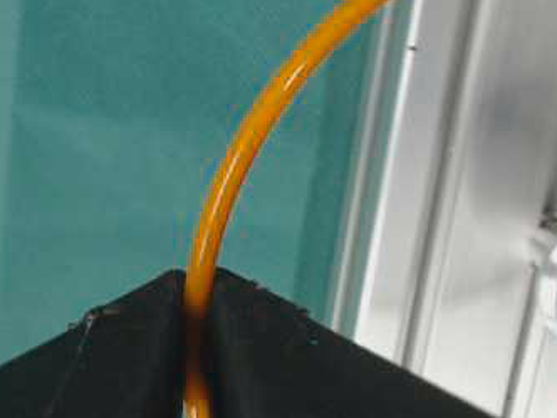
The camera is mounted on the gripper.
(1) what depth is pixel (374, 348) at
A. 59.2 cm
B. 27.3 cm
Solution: B
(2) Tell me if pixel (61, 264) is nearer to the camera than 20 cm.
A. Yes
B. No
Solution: B
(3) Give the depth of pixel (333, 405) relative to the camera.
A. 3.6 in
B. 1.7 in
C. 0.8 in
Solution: A
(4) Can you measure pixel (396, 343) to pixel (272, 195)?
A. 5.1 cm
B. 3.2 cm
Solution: A
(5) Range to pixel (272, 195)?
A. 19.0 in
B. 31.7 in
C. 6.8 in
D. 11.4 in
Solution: D
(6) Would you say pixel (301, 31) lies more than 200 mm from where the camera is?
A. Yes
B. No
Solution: A
